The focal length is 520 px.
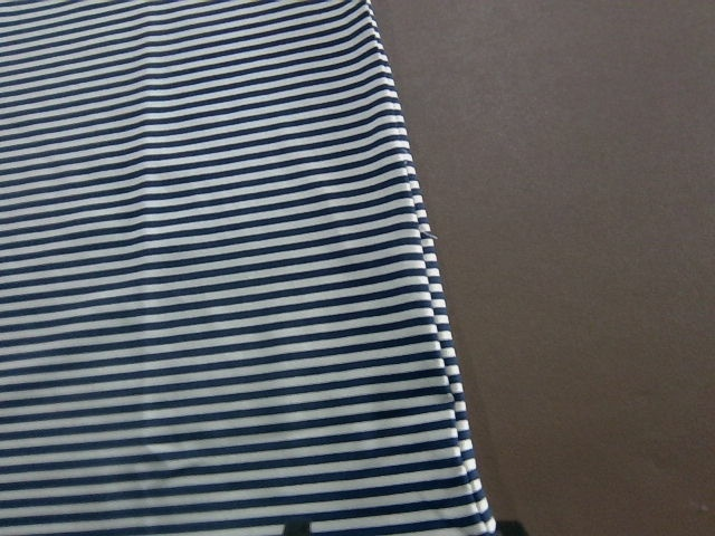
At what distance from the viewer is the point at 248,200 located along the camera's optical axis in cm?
22.1

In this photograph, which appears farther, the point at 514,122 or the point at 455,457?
the point at 514,122

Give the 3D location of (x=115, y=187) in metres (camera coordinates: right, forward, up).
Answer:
(-0.109, 0.232, 0.036)

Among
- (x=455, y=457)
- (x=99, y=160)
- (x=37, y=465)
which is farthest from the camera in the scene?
(x=99, y=160)

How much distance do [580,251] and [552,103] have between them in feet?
0.217

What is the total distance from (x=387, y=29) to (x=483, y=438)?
0.183 meters

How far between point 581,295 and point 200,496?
15.8 centimetres

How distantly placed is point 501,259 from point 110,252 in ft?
0.537

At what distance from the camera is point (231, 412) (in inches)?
7.62

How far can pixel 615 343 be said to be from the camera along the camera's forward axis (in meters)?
0.187

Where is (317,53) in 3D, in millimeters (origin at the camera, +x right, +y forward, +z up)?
(-19, 241, 99)

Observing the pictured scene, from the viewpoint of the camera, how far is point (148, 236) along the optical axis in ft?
0.725

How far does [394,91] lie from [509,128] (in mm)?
52

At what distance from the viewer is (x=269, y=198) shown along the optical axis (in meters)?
0.220

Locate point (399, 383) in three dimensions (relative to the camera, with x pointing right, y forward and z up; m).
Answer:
(0.015, 0.189, -0.043)

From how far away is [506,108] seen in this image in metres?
0.220

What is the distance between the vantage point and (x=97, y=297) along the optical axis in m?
0.216

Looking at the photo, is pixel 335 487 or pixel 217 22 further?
pixel 217 22

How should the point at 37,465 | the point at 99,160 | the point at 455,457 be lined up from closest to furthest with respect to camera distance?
the point at 455,457
the point at 37,465
the point at 99,160

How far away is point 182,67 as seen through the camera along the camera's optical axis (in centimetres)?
24.9

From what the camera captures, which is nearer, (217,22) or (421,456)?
(421,456)

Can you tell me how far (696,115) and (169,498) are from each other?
253 mm

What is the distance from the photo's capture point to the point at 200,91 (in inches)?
9.60
